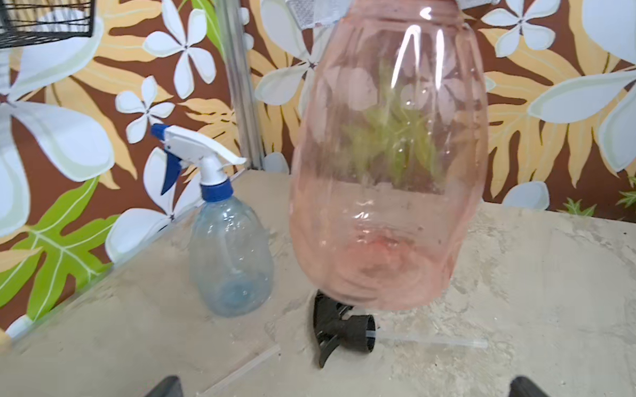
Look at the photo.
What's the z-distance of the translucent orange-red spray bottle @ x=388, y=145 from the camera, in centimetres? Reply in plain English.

Seen from the camera, the translucent orange-red spray bottle @ x=388, y=145 lies at a depth of 13.0 cm.

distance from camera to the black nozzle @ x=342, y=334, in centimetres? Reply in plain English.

The black nozzle @ x=342, y=334 sits 34.7 cm from the camera.

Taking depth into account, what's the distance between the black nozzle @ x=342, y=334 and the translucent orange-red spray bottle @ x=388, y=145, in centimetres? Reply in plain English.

The black nozzle @ x=342, y=334 and the translucent orange-red spray bottle @ x=388, y=145 are 25.9 cm apart.

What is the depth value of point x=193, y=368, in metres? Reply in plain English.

Point x=193, y=368 is at a depth of 0.354 m.

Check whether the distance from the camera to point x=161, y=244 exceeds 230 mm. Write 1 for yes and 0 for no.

1

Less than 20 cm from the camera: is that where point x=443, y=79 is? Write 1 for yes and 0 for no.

1

